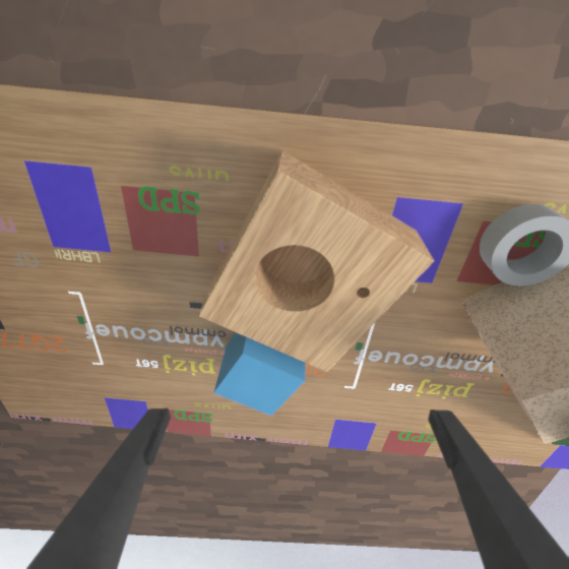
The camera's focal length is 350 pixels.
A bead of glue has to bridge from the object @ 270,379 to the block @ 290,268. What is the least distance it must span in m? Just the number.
0.006
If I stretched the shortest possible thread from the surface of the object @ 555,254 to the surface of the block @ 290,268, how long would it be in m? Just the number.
0.044
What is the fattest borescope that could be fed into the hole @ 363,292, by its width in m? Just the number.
0.008
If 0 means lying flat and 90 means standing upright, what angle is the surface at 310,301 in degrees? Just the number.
90
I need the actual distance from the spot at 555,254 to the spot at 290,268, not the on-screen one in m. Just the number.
0.170
